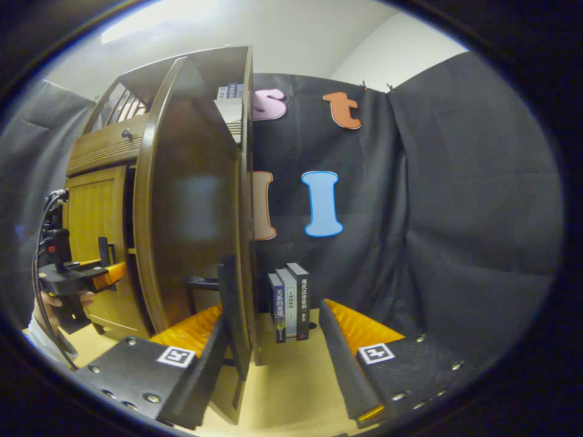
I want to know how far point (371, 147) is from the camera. 83.5 centimetres
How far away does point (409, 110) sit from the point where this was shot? 75.5 centimetres
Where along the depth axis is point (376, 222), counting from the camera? 79.2 centimetres
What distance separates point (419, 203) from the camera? 74.4 centimetres
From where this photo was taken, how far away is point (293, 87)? 80.2 centimetres
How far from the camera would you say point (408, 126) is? 78.3 centimetres
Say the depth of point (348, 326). 10.4 centimetres
